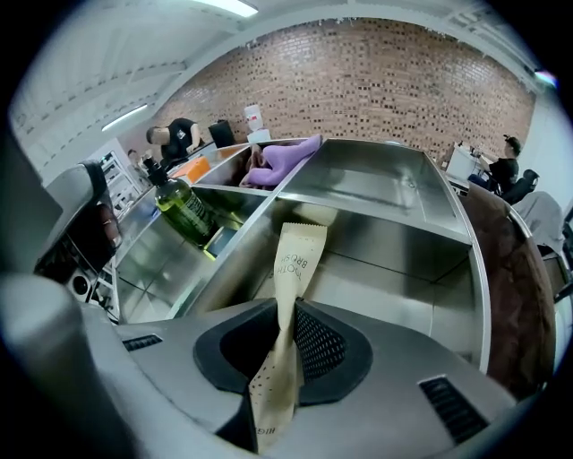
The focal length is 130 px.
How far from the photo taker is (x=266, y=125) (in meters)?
2.63

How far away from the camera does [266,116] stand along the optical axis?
247.5cm

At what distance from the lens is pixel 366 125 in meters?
1.89

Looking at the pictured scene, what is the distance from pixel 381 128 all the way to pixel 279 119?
207.8 centimetres

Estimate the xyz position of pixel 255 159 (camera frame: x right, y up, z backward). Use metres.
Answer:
(-0.062, 0.186, -0.312)

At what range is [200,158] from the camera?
479 mm

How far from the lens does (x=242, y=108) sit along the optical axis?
247.4cm

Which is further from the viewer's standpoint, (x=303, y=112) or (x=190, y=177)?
(x=303, y=112)

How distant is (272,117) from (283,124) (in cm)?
28.7

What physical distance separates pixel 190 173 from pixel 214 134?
9.957 ft

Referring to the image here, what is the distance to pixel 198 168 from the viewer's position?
0.46m

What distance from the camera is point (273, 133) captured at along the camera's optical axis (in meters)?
2.74

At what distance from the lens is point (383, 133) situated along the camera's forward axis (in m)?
1.85

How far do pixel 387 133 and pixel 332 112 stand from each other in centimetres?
111.5

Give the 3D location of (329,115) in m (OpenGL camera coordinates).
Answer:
(0.951, 2.273, -2.034)

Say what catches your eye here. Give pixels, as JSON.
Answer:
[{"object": "steel counter", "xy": [394, 189]}, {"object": "beige paper packet", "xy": [295, 261]}, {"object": "green bottle", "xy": [183, 211]}, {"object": "purple cloth", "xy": [286, 157]}]
